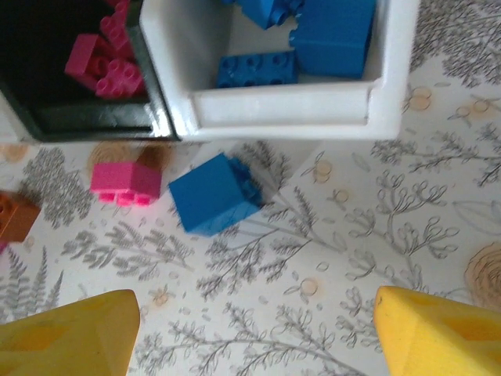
Scanning this photo from bottom to top, which of the orange-brown lego at (x=18, y=211) or the blue brick at (x=331, y=37) do you reach last?
1. the blue brick
2. the orange-brown lego
1
Suppose the gripper picks items starting from the bottom of the frame and working up. Which of the pink lego at (x=124, y=183) or the blue brick at (x=331, y=37) does it pick first?
1. the pink lego
2. the blue brick
1
To centre the orange-brown lego at (x=18, y=211) in a zoomed-in view, which direction should the view window pan, left or right?
1. right
2. left
2
If the photo were cut along a vertical line running between the blue brick at (x=331, y=37) and the orange-brown lego at (x=18, y=211), which piece would hold the blue brick at (x=331, y=37), the left or right one?
1. left
2. right
2
Splitting the image with a vertical line between the pink lego at (x=124, y=183) and the blue brick at (x=331, y=37), is the pink lego at (x=124, y=183) in the left or right part?
1. right
2. left
2
Which way would a fan aimed from the blue lego at (x=216, y=195) at the pink lego at (x=124, y=183) push the air, left or right as seen by the camera?
1. right
2. left
2
